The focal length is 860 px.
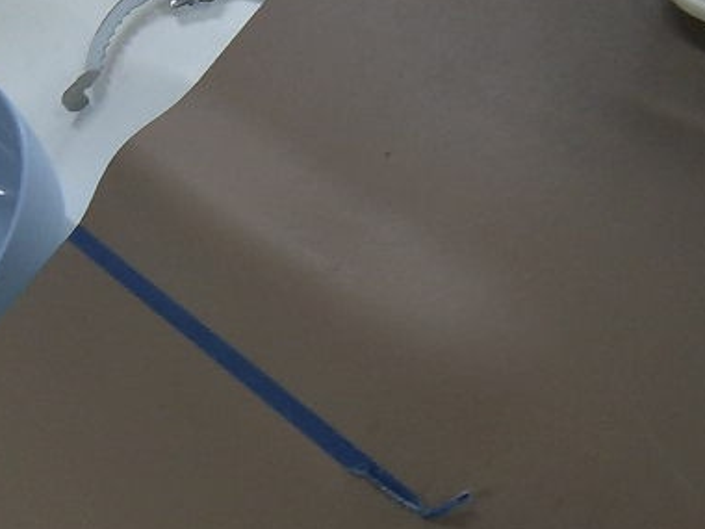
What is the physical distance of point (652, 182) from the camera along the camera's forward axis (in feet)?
1.193

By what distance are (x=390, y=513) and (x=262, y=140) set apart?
0.636 feet

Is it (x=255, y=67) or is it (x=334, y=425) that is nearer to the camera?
(x=334, y=425)

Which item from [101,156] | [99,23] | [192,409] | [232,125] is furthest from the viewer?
[99,23]

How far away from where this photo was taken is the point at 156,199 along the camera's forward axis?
1.430 feet

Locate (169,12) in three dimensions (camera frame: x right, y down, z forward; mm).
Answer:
(-129, -177, 623)

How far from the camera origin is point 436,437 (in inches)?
13.73

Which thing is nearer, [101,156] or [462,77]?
[462,77]

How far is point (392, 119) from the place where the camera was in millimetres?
414

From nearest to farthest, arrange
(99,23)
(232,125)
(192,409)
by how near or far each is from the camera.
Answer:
(192,409) < (232,125) < (99,23)

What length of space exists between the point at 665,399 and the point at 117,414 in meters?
0.239

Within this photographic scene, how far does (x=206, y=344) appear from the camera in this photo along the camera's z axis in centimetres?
39.6

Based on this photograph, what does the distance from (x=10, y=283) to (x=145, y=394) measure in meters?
0.126

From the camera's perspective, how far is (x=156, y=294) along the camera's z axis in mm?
415

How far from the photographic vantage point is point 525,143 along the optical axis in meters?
0.388

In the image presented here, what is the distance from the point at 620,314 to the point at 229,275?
0.583 feet

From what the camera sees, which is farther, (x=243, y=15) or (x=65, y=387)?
(x=243, y=15)

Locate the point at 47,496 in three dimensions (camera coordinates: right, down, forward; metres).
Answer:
(-0.140, 0.106, 0.391)

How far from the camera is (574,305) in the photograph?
0.353m

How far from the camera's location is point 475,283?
369 mm

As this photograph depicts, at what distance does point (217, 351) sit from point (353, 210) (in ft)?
0.295

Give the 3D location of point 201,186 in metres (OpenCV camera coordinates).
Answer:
(-0.075, -0.038, 0.431)

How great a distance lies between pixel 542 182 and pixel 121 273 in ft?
0.675
